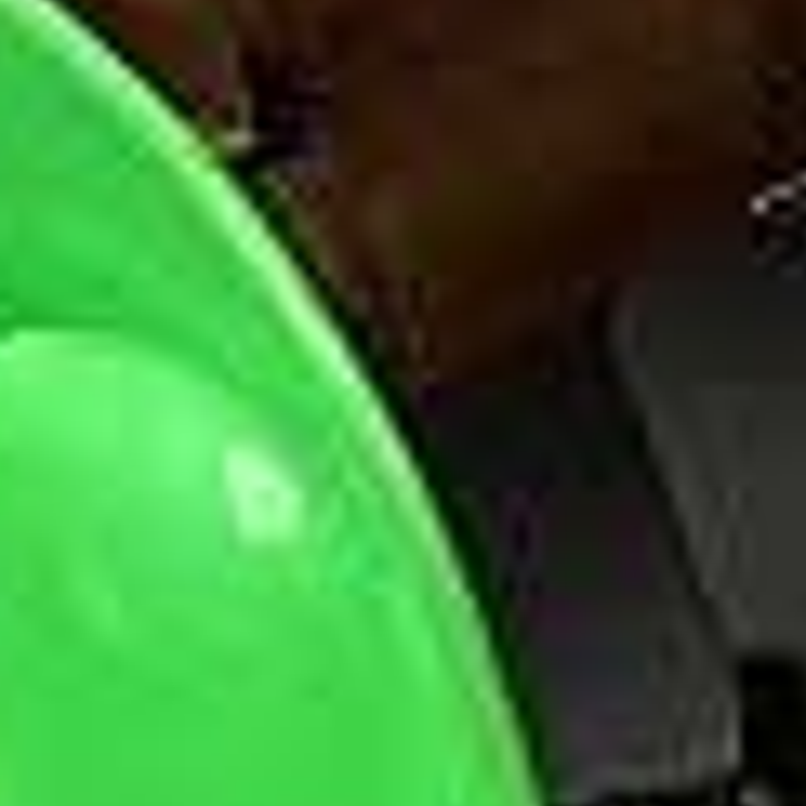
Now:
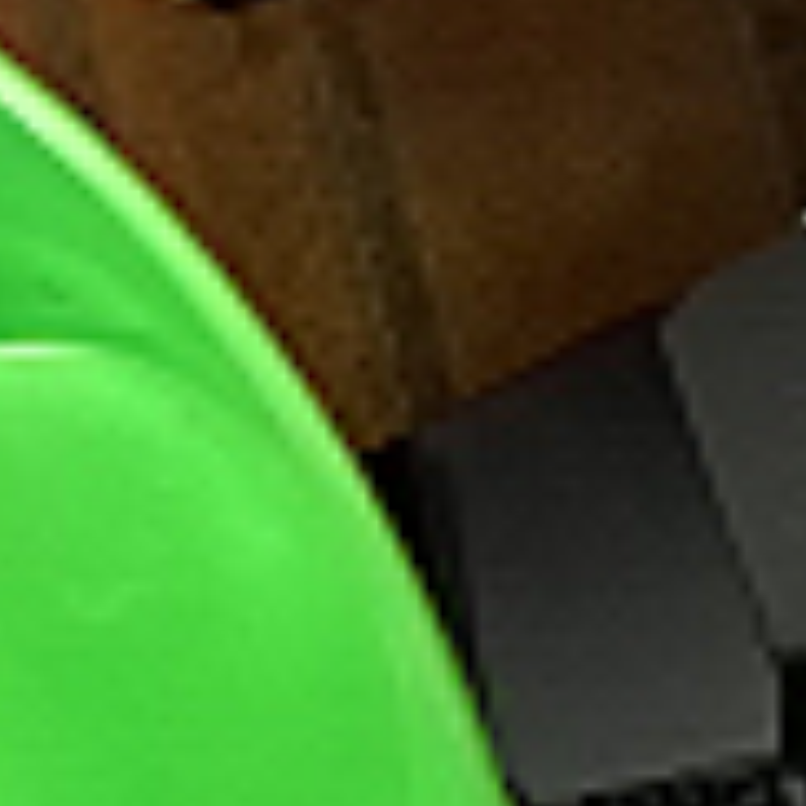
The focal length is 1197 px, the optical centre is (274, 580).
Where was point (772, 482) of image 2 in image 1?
[727, 475]
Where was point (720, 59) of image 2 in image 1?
[666, 51]
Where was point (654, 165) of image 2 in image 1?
[601, 160]
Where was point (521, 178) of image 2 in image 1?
[467, 175]
